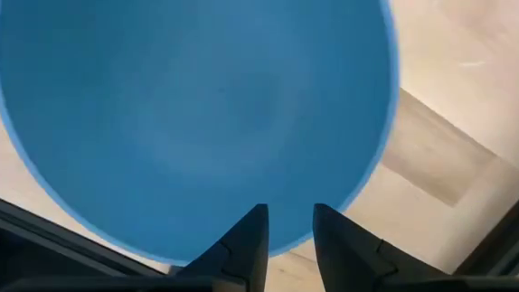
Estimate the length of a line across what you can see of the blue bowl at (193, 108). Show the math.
True size ≈ 14.3 cm
Edges: (9, 132), (389, 132)
Apparent size = 389 - 9 = 380 px
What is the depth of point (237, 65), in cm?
16.8
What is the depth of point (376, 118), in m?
0.116
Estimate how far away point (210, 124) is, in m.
0.175
